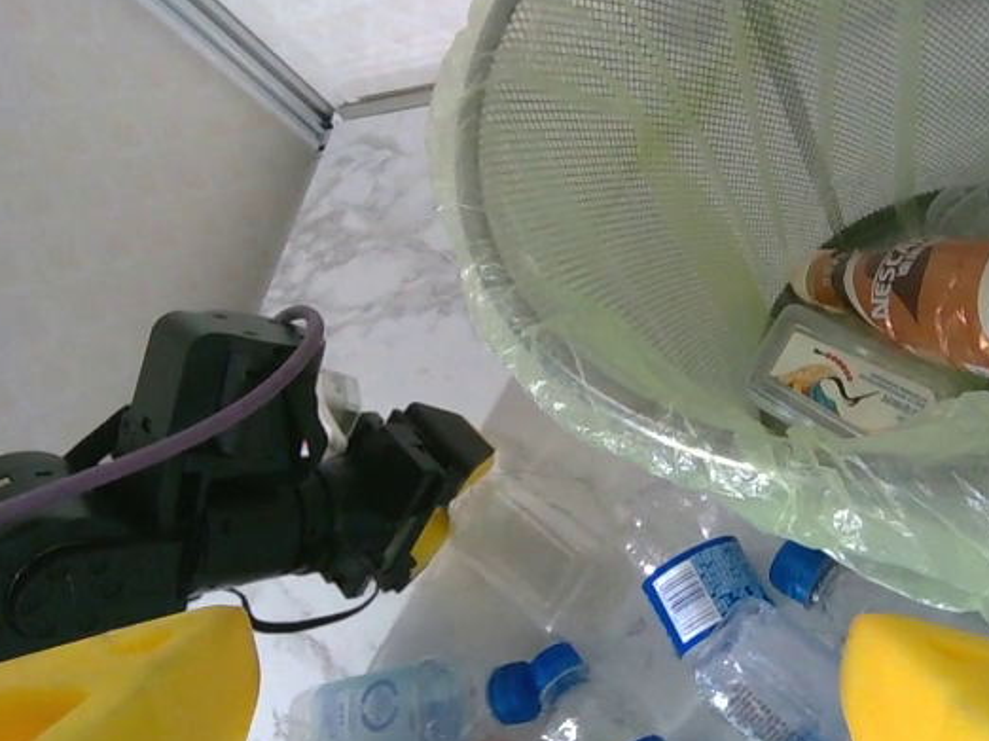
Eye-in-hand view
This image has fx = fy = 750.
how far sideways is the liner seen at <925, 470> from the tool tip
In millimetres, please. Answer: Right by 64 millimetres.
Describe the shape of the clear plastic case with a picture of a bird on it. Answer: It is a flat rectangle with rounded corners.
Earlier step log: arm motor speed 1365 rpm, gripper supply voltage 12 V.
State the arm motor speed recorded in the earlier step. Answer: 1365 rpm
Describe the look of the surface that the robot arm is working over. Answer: It is a white surface with grey marble-like veining.
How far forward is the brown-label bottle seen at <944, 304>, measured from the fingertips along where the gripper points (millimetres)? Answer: 227 millimetres.
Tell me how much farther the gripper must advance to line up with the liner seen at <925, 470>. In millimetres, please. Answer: 39 millimetres.
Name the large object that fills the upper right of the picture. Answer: It is a mesh waste bin lined with a pale green plastic bag.
